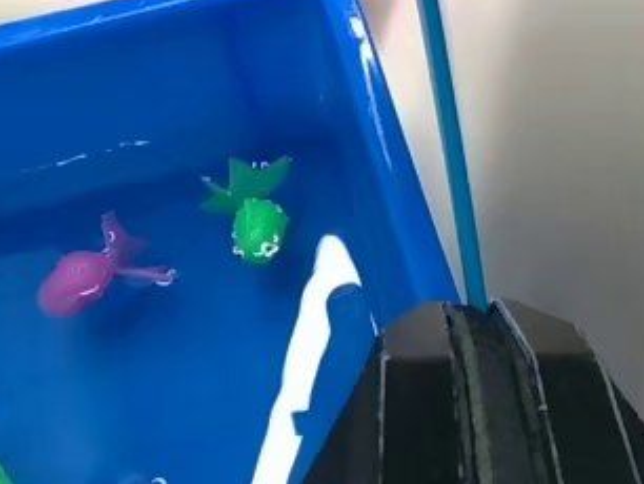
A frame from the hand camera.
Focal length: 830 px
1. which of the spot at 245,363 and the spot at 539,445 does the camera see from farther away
the spot at 245,363
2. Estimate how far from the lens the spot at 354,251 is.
~261 millimeters
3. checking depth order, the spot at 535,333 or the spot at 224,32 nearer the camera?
the spot at 535,333
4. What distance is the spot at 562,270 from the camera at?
~265 millimeters
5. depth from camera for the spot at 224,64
~260 millimeters
